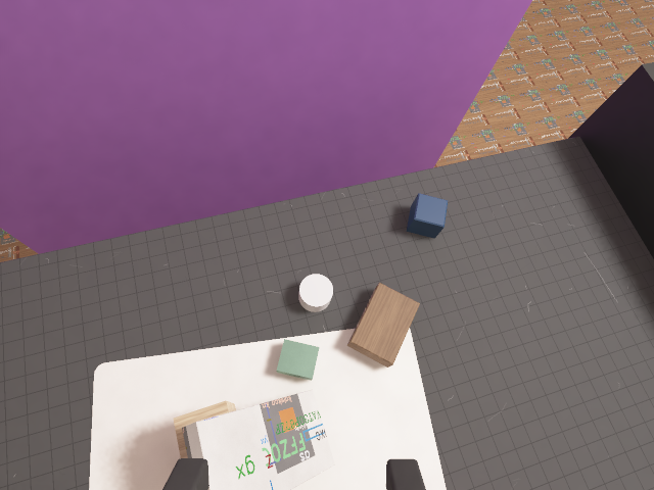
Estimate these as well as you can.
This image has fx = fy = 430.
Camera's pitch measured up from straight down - 23°
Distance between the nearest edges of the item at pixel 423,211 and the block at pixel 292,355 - 0.188 metres
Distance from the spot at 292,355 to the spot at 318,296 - 0.070 metres
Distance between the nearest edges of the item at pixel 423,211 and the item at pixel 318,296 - 0.127 metres
